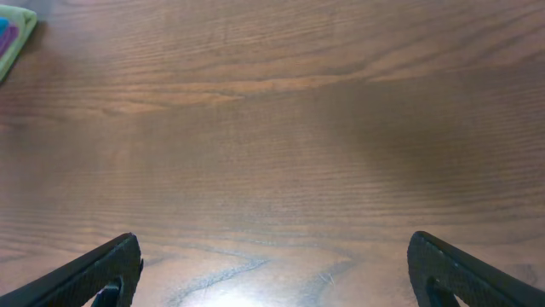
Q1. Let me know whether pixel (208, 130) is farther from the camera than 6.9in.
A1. Yes.

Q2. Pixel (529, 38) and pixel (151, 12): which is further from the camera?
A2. Pixel (151, 12) is more distant.

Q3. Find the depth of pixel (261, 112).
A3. The camera is 12.5in from pixel (261, 112).

